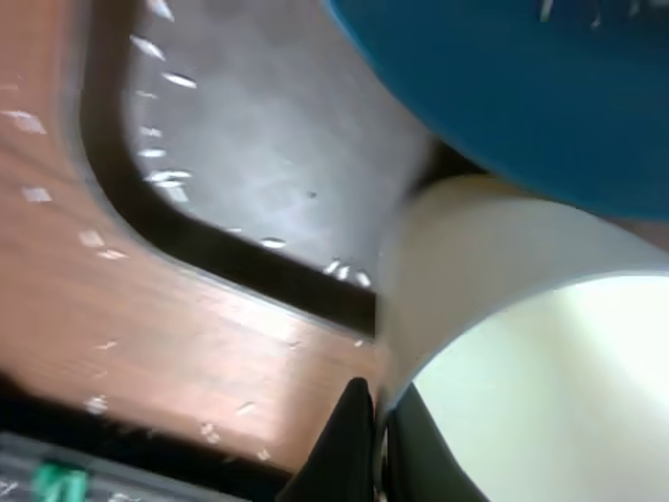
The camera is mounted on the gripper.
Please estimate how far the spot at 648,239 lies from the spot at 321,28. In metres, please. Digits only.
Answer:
0.136
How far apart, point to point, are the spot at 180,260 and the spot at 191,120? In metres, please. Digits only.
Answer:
0.052
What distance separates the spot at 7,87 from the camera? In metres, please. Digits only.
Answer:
0.156
